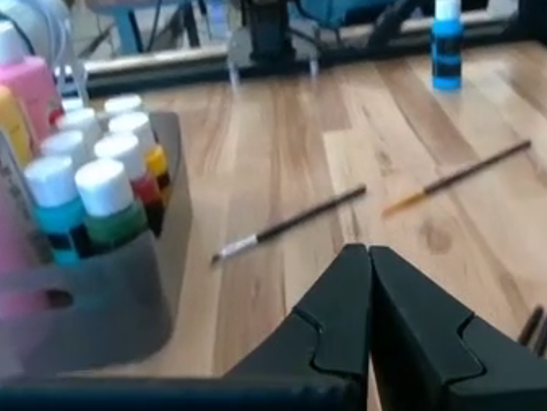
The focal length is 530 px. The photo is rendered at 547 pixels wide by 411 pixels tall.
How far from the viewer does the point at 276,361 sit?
62 mm

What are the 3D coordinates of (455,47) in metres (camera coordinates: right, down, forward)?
(0.203, -0.176, 0.564)

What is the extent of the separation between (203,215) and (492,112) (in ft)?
1.02

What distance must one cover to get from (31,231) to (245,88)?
1.303ft

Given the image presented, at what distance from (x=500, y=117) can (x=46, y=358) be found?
0.45m

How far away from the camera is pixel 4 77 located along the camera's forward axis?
357 millimetres

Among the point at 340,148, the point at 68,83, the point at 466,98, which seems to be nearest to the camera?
the point at 340,148

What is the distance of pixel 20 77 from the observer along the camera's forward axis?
363mm

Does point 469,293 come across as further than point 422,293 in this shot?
Yes

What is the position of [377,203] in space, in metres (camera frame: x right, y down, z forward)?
(0.083, -0.001, 0.414)

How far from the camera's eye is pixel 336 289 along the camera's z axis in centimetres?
8.2

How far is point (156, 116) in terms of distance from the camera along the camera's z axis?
0.42 meters

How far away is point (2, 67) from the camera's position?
36.3cm

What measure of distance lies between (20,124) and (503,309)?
0.31 meters

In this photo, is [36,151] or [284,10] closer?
[36,151]

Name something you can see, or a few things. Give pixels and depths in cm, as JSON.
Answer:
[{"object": "tray", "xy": [146, 273], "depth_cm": 29.3}]

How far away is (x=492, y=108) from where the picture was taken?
20.91 inches

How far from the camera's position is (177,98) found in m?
0.69
